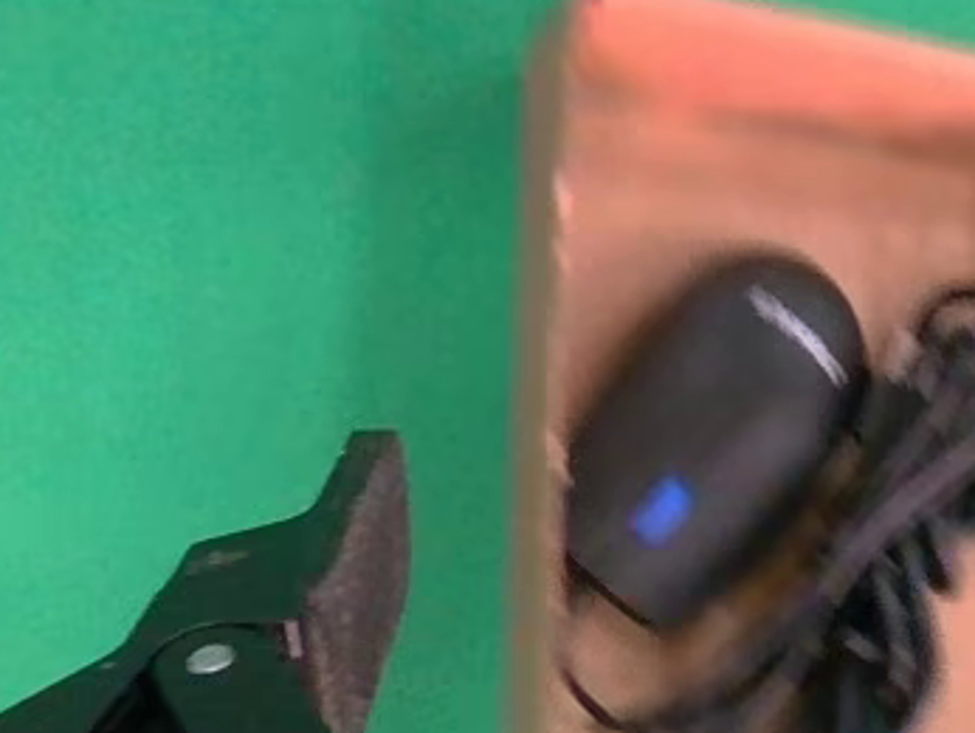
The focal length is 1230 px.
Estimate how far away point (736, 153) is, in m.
0.36
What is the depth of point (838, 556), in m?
0.32
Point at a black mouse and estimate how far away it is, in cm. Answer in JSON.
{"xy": [714, 435], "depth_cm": 30.3}
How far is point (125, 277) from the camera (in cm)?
28.9
